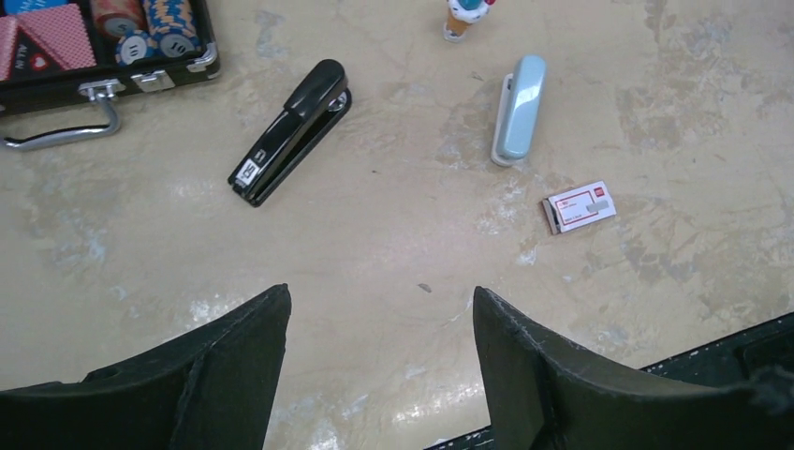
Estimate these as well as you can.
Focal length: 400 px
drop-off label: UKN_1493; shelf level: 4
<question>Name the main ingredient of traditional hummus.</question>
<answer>Chickpeas</answer>
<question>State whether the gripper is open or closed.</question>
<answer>Open</answer>
<question>What's the distance from my viewpoint to the black stapler near <292, 131> (centimeters)? Leave out the unit.</question>
<answer>35.5</answer>
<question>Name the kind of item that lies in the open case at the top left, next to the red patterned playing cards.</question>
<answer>Poker chips</answer>
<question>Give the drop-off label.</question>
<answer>UKN_1493</answer>
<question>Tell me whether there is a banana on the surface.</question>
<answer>No, there is no banana in view.</answer>
